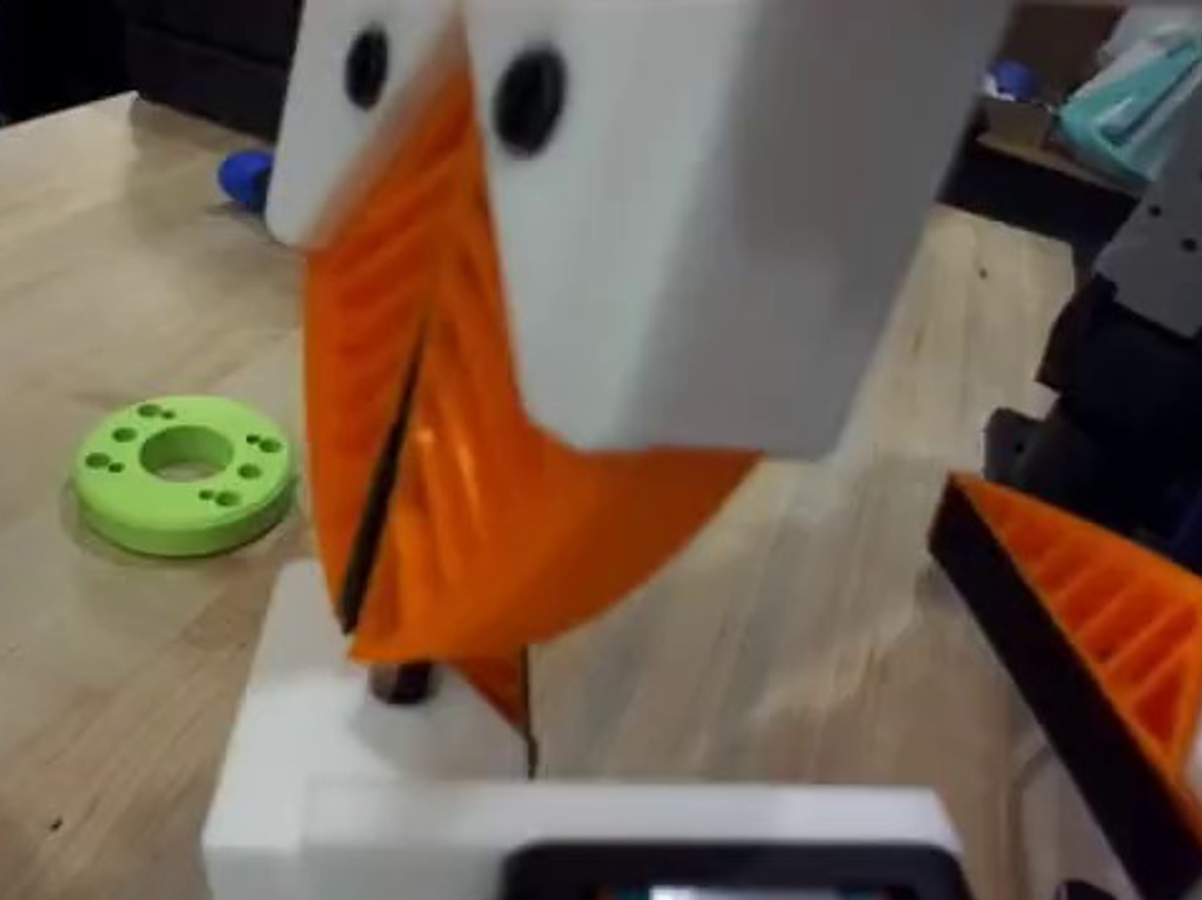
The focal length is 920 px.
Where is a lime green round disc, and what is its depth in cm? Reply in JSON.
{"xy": [184, 461], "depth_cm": 41.2}
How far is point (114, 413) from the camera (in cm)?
40.1
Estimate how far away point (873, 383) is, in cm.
58.6
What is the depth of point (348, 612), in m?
0.146
